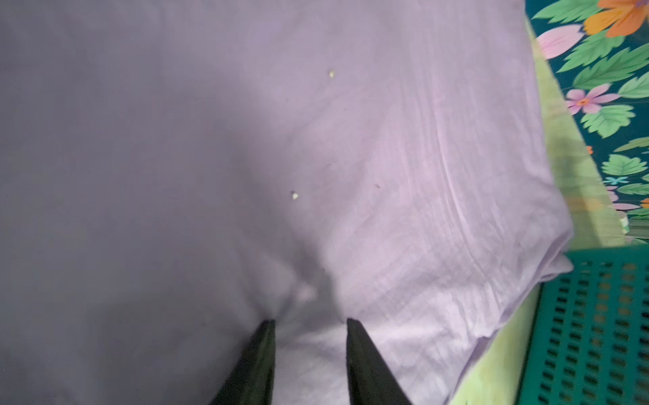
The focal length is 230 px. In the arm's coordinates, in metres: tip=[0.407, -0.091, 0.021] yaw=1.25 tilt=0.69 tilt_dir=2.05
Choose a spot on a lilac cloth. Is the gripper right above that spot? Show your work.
Lilac cloth: at (316, 140)
Where the gripper would land: (299, 312)
Error right in the picture: about 0.000 m
Error up in the picture: about 0.075 m
Picture right, in the arm's axes = (cos(yaw), sin(yaw)) = (cos(1.25), sin(1.25)) = (0.315, 0.949)
Picture up, in the arm's axes = (-sin(yaw), cos(yaw)) = (-0.949, 0.315)
Move = error right * picture right + error up * picture up = 0.000 * (0.315, 0.949) + 0.075 * (-0.949, 0.315) = (-0.071, 0.024) m
Goal = tip + move = (0.407, -0.091) + (-0.071, 0.024) = (0.336, -0.067) m
Distance to move = sqrt((-0.071)^2 + 0.024^2) = 0.075 m
Lined up (within 0.02 m)? 0.075 >= 0.02, so no
